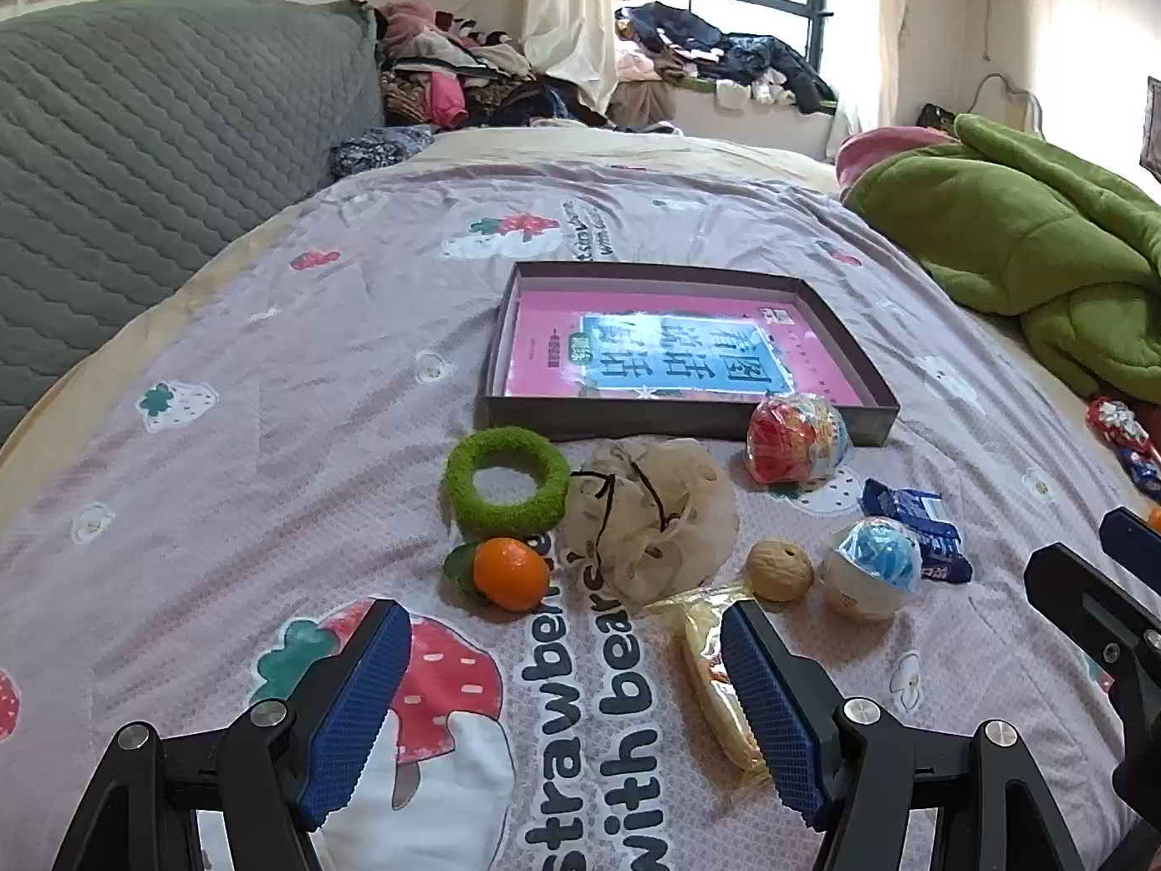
What's nearer the camera in this picture, the shallow dark cardboard tray or the small orange fruit at (511, 575)? Answer: small orange fruit
Judging from the image, how far is the small orange fruit at (511, 575) from the shallow dark cardboard tray at (557, 416) in centimetres? Number only. Answer: 12.4
The small orange fruit at (511, 575) width in centimetres? Number only. Answer: 3.7
